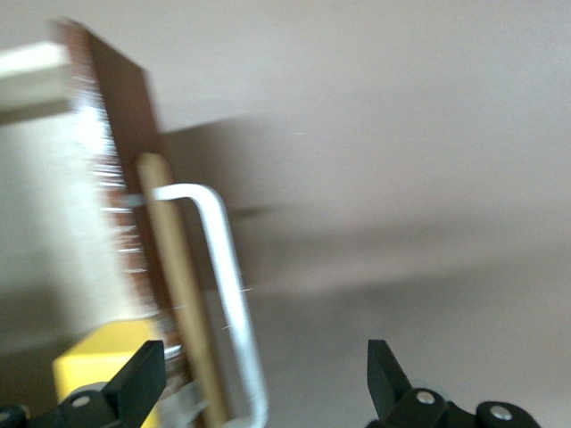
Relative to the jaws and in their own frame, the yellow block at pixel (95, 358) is 10.8 centimetres left, 2.9 centimetres down and 4.4 centimetres forward.
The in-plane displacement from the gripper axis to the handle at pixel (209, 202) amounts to 4.0 centimetres left and 6.7 centimetres up.
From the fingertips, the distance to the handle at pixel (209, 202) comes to 9.9 centimetres.
